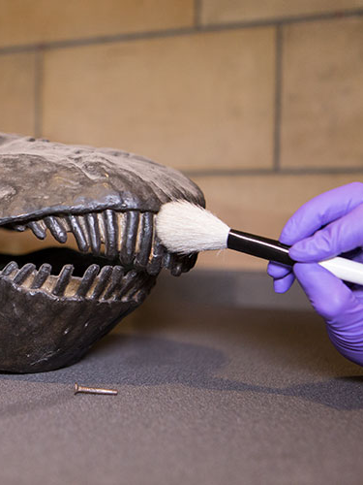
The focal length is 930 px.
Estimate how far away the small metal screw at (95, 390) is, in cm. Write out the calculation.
Edges: (73, 389), (117, 390)
True size ≈ 2.5 cm
Size in pixels = √((117 − 73)² + (390 − 389)²) = 44 px
Distance from the camera = focal length × true size ÷ size in pixels = 930 × 2.5 ÷ 44 = 52.8 cm
